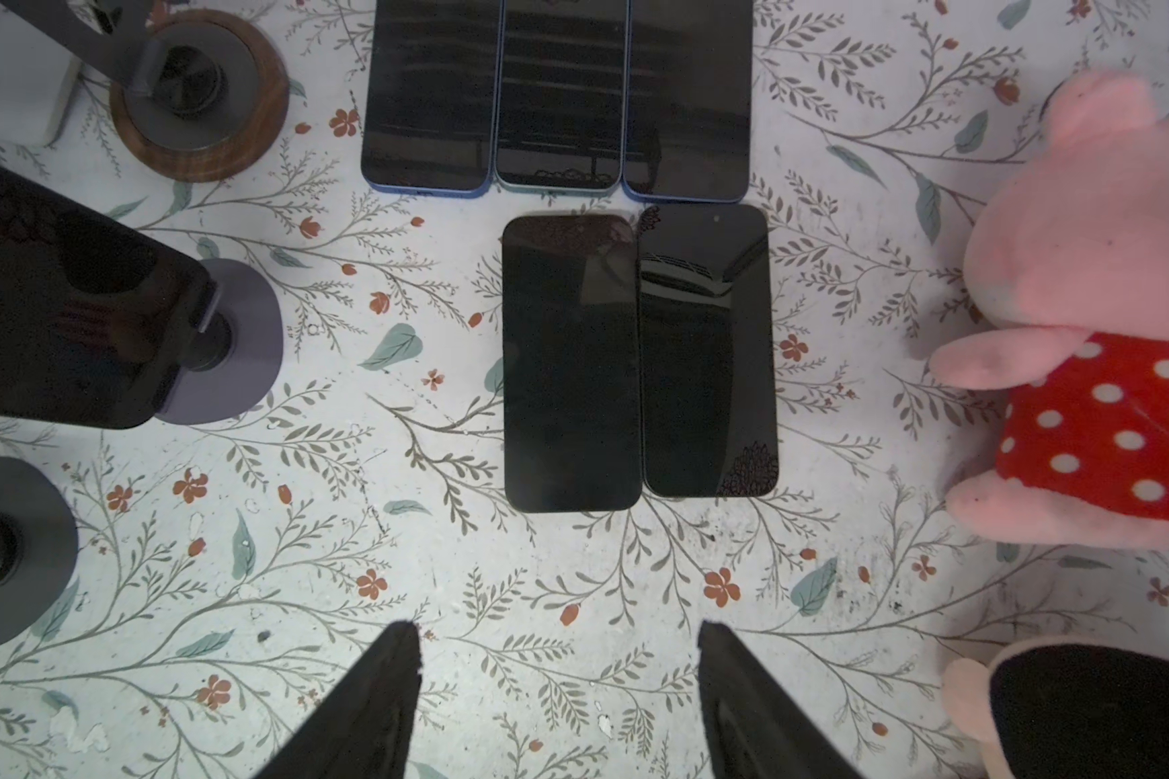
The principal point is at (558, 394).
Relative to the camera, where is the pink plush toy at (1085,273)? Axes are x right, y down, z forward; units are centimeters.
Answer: (22.3, -4.6, 19.1)
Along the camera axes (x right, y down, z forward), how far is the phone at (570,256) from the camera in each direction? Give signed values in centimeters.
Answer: (0.6, -6.8, 24.5)
